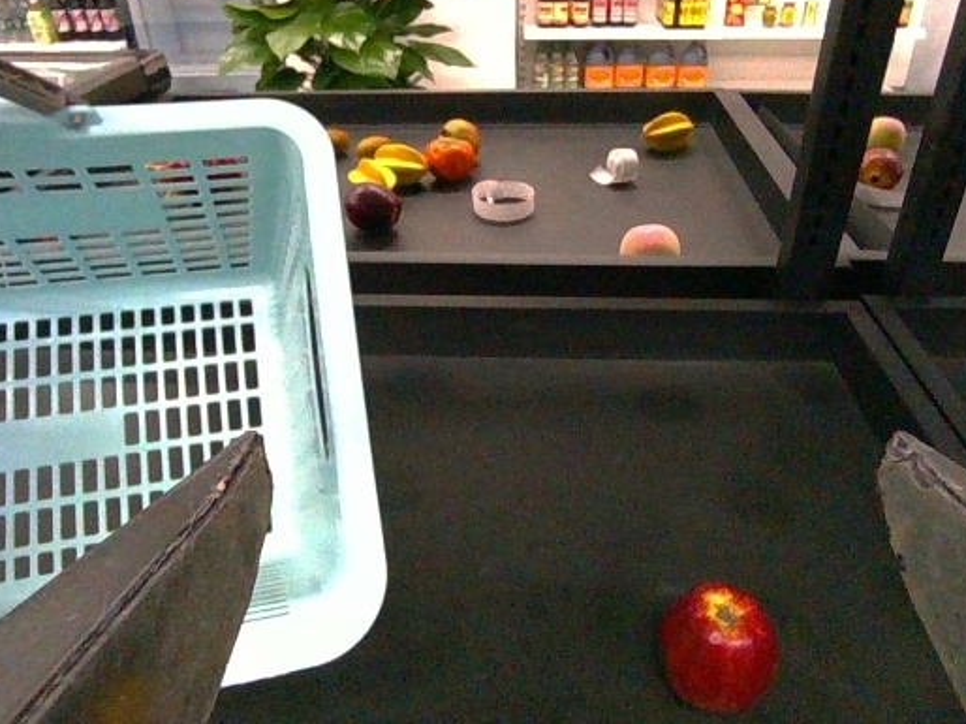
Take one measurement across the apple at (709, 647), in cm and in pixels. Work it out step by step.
Actual size ~ 7.6 cm
Edge pixels: (660, 647), (777, 647)
Apparent size = 777 - 660 = 117 px
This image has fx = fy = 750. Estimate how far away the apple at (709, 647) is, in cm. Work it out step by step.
Distance from the camera = focal length * actual size / apparent size = 750 * 7.6 / 117 = 48.7 cm
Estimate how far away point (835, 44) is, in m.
0.721
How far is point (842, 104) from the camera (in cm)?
74.8
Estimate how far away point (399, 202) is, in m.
1.145
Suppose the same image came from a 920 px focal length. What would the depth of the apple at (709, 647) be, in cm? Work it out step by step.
Distance from the camera = focal length * actual size / apparent size = 920 * 7.6 / 117 = 59.8 cm
